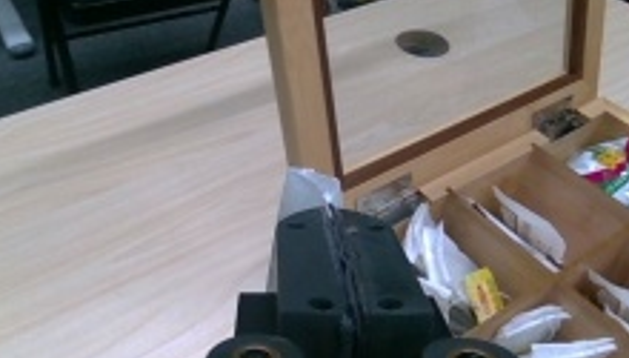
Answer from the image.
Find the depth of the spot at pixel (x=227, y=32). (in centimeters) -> 174.3 cm.
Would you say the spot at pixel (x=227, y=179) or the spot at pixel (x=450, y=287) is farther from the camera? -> The spot at pixel (x=227, y=179).
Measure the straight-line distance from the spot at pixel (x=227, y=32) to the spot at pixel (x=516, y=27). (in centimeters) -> 146.0 cm.
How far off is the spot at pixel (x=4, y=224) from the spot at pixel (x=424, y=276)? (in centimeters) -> 27.2 cm.
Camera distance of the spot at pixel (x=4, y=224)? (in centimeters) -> 39.1 cm.
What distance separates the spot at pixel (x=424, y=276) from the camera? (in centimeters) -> 29.3 cm.
